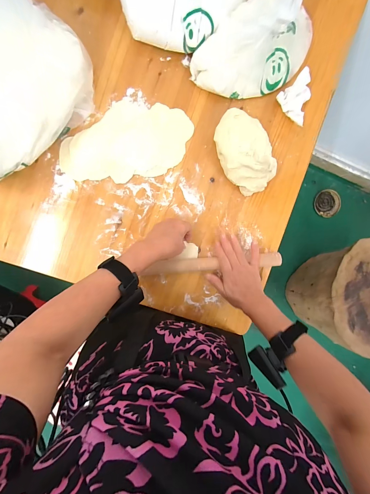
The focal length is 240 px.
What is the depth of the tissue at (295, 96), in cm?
47.2
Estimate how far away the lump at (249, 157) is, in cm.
45.8
